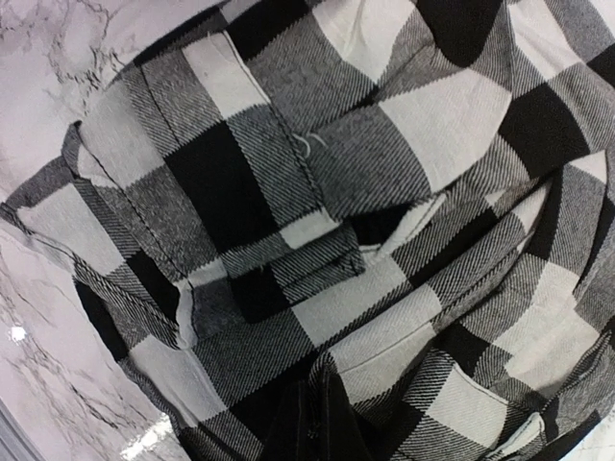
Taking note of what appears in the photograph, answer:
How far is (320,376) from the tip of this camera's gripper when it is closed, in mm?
11

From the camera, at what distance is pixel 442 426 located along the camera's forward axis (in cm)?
9.7

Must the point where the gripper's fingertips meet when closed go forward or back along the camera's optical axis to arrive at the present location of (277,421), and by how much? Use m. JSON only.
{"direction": "back", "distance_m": 0.025}

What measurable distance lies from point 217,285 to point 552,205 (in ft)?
0.44

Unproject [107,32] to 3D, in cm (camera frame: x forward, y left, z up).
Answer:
(12.6, 9.6, 9.8)

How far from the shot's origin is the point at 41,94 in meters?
0.13

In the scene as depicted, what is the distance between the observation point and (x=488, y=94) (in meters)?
0.11

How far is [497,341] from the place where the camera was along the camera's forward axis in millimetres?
102

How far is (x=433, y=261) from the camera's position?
112 millimetres

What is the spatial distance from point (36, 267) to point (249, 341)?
112 millimetres

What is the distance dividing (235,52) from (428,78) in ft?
0.25

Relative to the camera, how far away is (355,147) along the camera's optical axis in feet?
0.36

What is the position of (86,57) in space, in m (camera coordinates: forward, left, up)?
(0.127, 0.106, 0.085)

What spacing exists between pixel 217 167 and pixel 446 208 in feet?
0.27

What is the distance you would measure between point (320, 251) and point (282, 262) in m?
0.01

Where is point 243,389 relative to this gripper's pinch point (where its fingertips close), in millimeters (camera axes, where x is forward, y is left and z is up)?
(20, 22, -9)

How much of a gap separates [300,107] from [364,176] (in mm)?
34

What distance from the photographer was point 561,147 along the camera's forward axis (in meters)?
0.10

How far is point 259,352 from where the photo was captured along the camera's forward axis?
11.4 centimetres

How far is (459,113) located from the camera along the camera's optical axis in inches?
4.31

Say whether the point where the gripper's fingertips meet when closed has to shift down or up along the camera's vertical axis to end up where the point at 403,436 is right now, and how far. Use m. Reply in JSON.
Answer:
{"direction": "down", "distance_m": 0.023}

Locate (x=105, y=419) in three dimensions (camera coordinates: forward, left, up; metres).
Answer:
(0.120, 0.092, -0.091)
